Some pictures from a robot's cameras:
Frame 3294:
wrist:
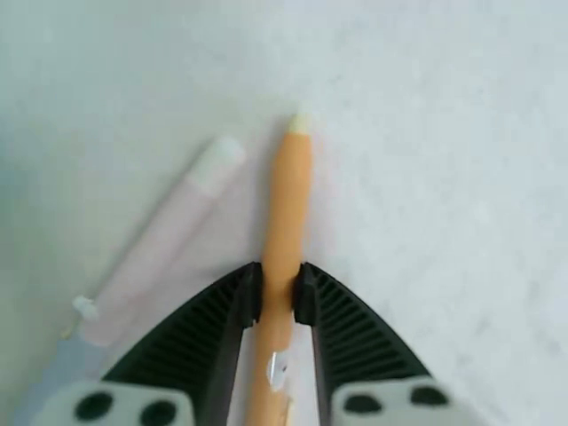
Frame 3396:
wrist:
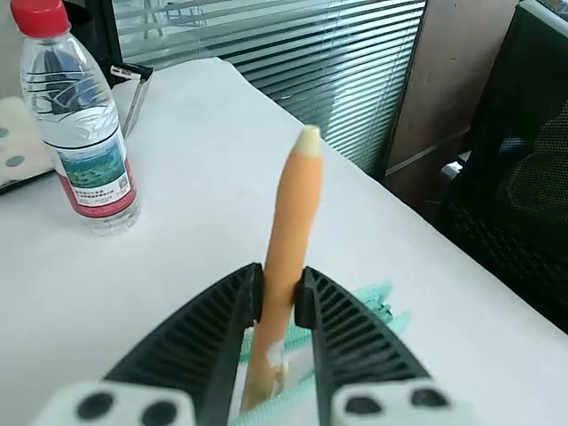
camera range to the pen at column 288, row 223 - 123 millimeters
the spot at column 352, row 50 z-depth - 904 millimeters
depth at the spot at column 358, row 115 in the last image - 1072 millimeters
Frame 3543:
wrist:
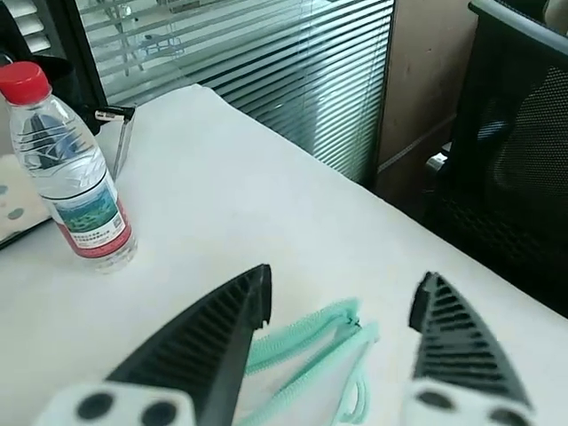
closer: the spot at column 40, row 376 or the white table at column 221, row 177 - The spot at column 40, row 376
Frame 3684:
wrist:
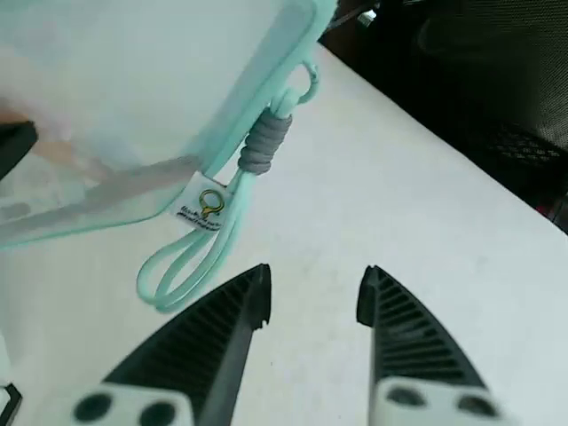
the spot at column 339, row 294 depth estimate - 394 millimeters
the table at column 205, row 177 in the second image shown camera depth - 492 millimeters
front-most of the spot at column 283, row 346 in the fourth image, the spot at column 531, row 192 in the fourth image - The spot at column 283, row 346 in the fourth image
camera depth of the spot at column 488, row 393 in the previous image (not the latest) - 94 millimeters
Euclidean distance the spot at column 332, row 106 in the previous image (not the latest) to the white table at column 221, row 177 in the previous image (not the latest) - 573 millimeters
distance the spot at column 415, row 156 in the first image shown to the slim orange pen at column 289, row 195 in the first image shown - 40 millimeters
